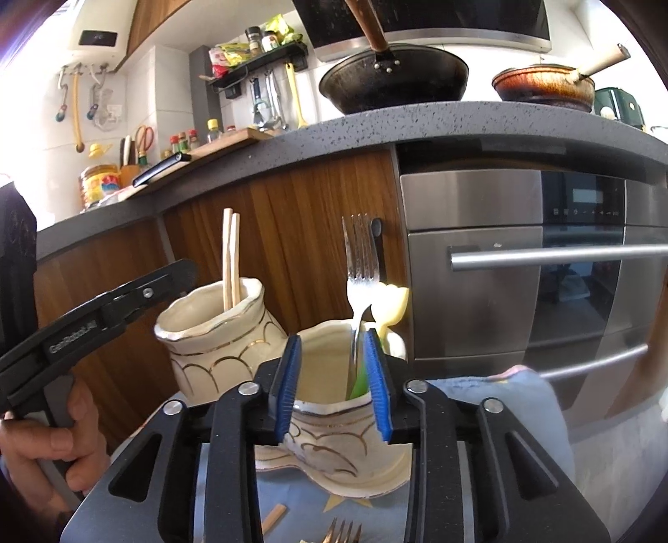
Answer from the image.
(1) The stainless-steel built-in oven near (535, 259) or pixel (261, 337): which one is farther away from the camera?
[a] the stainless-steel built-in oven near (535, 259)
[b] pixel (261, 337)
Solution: [a]
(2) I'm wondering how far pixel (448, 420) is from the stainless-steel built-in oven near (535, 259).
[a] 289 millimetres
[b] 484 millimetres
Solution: [a]
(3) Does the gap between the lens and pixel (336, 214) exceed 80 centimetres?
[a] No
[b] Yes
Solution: [a]
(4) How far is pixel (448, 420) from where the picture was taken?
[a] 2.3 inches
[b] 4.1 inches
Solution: [a]
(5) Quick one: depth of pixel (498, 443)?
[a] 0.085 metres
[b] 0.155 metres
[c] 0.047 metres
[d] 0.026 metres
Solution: [c]
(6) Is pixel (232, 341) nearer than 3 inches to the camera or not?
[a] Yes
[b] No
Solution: [b]
